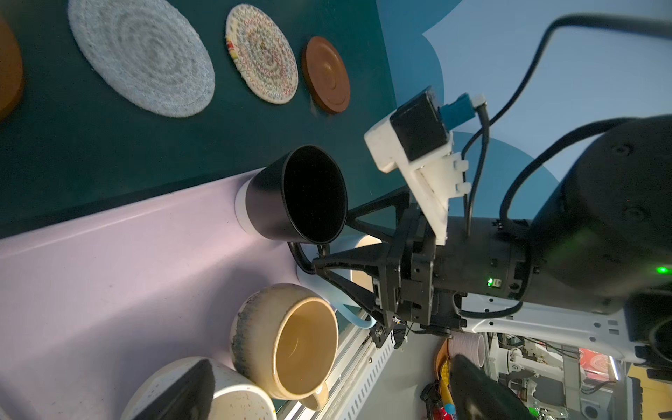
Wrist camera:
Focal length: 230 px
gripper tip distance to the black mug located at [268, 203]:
0.148 m
